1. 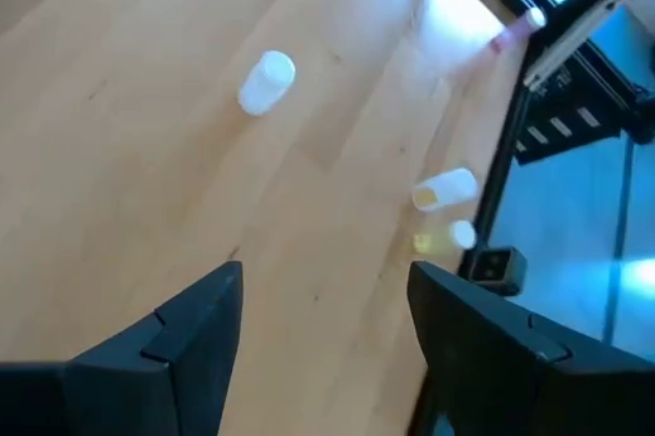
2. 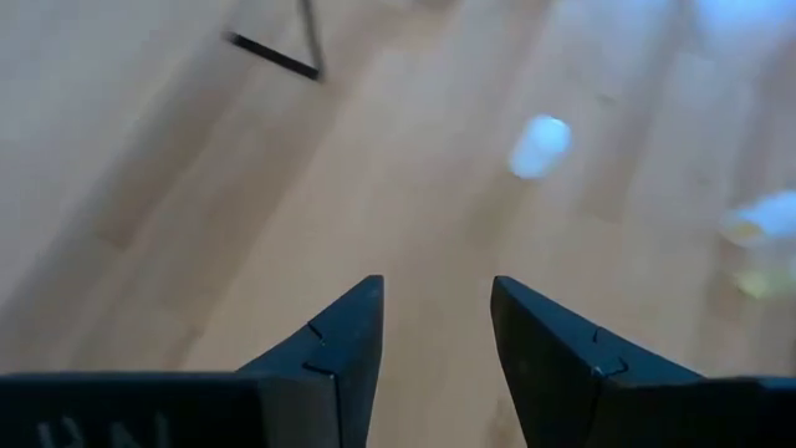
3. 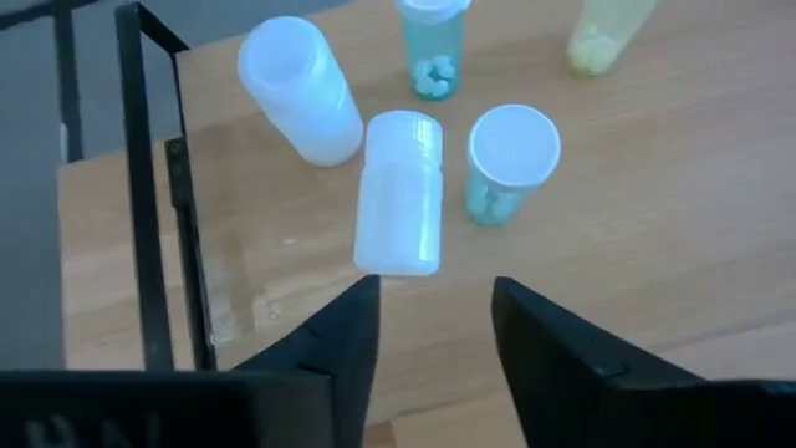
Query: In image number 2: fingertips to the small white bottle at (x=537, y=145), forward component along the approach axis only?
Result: The small white bottle at (x=537, y=145): 23.6 cm.
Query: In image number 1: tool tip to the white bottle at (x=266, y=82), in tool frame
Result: 2.7 cm to the left, 4.2 cm up and 25.5 cm forward.
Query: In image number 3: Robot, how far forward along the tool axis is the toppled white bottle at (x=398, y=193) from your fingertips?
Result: Something like 4.6 cm.
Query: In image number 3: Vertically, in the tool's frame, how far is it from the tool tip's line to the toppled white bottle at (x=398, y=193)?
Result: 1.7 cm up relative to the gripper axis.
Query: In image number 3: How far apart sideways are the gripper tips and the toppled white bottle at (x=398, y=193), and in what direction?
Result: Approximately 1.1 cm to the left.
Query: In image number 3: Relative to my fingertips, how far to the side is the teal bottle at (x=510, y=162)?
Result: 2.1 cm to the right or so.
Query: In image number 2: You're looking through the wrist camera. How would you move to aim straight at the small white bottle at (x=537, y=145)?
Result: The move is 10.0 cm to the right and 0.7 cm up.
